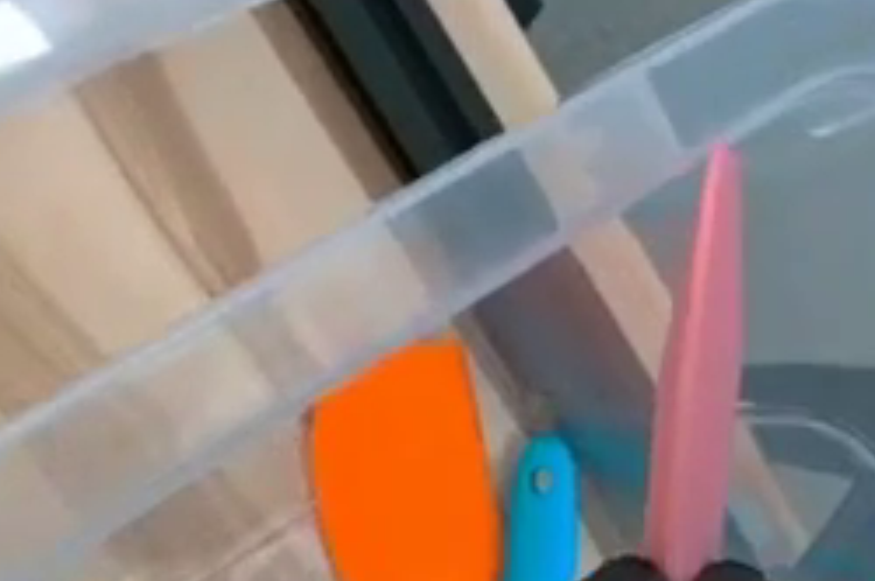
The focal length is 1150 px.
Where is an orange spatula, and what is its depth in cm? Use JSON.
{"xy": [400, 467], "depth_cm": 25.9}
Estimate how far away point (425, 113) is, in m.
0.249
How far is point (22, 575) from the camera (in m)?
0.227
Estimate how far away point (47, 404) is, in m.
0.228
